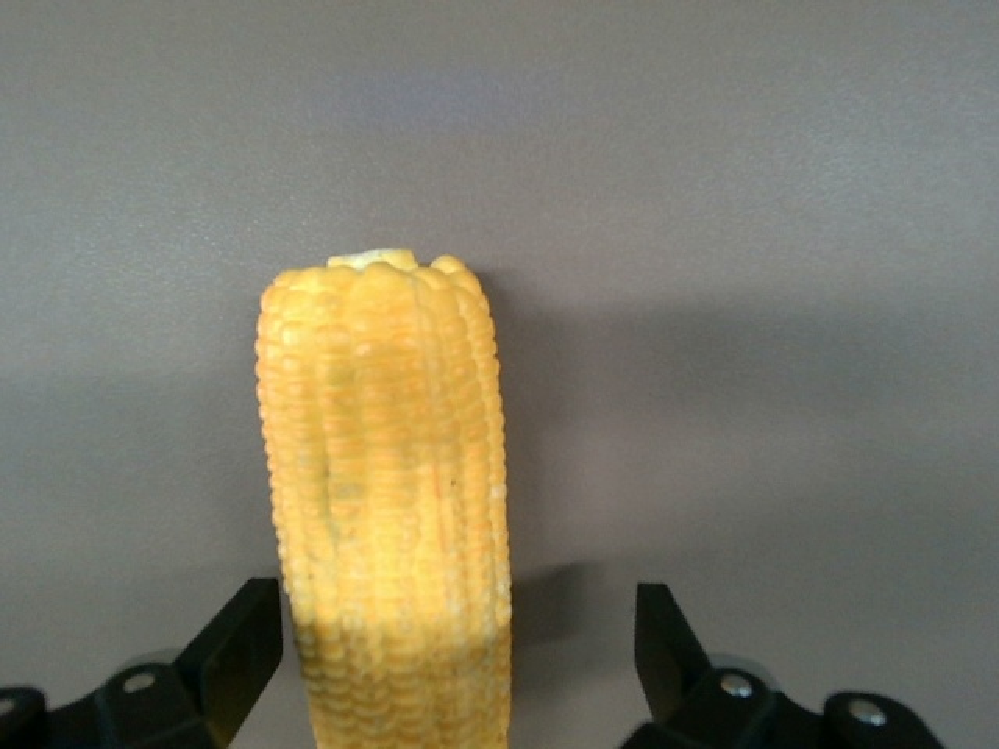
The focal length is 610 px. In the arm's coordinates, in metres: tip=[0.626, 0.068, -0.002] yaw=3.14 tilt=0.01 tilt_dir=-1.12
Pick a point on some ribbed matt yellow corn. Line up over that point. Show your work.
Ribbed matt yellow corn: pixel (380, 365)
Where the gripper would land: (463, 596)
Error right in the picture ~ -0.011 m
Error up in the picture ~ 0.067 m
Picture right, in the arm's axes = (cos(yaw), sin(yaw)) = (cos(3.14), sin(3.14)) = (-1.000, 0.002)
Picture up, in the arm's axes = (-sin(yaw), cos(yaw)) = (-0.002, -1.000)
Move = error right * picture right + error up * picture up = -0.011 * (-1.000, 0.002) + 0.067 * (-0.002, -1.000) = (0.011, -0.067) m
Target = tip + move = (0.626, 0.068) + (0.011, -0.067) = (0.637, 0.001) m
Distance to move = sqrt(0.011**2 + (-0.067)**2) = 0.068 m
Already lined up (within 0.02 m)? 0.068 >= 0.02, so no
